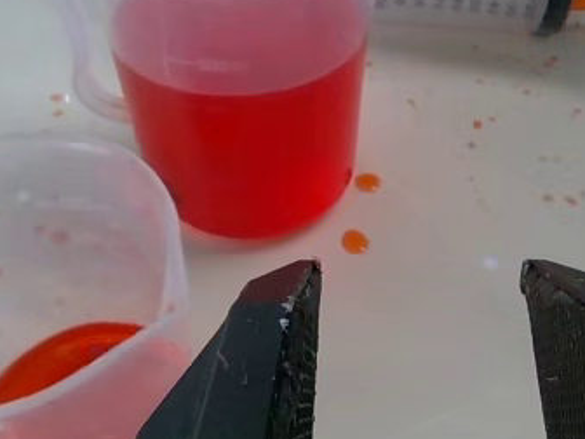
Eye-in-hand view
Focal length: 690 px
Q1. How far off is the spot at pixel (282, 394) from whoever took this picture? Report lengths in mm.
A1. 69 mm

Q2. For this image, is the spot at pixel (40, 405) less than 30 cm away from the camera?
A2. yes

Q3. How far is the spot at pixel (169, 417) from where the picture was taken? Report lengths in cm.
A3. 6.9 cm

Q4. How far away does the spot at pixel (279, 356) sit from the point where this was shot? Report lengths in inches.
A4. 2.8 in

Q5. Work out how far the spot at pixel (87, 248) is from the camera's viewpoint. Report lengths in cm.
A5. 21.4 cm

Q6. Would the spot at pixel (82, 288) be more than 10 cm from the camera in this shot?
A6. yes

